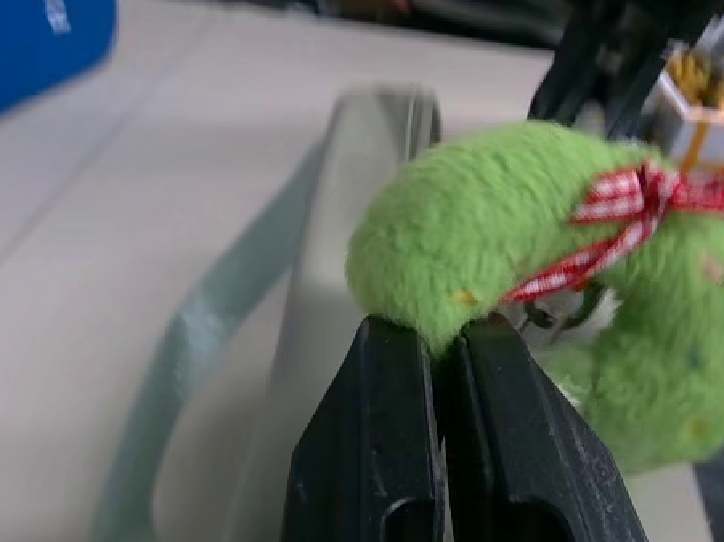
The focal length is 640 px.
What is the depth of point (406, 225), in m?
0.085
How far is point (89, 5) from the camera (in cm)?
49.4
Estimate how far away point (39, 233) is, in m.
0.371
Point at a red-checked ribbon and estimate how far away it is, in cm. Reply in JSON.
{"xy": [610, 217], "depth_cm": 9.6}
